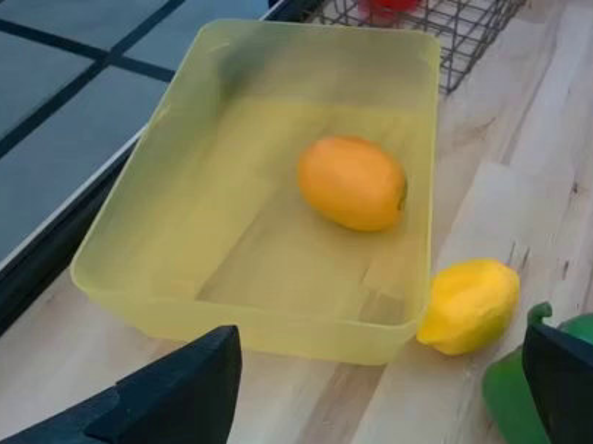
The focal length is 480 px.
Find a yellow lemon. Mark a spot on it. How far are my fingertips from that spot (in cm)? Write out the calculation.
Where the fingertips would meet: pixel (382, 350), depth: about 11.0 cm
Yellow lemon: pixel (466, 304), depth: about 25.7 cm
Ahead = object depth - fingertip depth = 25.7 - 11.0 = 14.7 cm
Right of the fingertips: about 5.9 cm
Down from the fingertips: about 0.1 cm
Distance = sqrt(ahead^2 + right^2 + down^2) = sqrt(14.7^2 + 5.9^2 + 0.1^2) = 15.8 cm
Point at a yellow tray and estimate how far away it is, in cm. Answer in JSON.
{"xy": [262, 190], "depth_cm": 36.2}
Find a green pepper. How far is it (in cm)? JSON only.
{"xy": [519, 412], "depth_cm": 22.0}
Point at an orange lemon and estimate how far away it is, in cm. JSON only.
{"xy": [352, 184], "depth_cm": 29.9}
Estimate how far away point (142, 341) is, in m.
0.295
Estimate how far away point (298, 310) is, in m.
0.305
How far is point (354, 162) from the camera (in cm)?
30.3
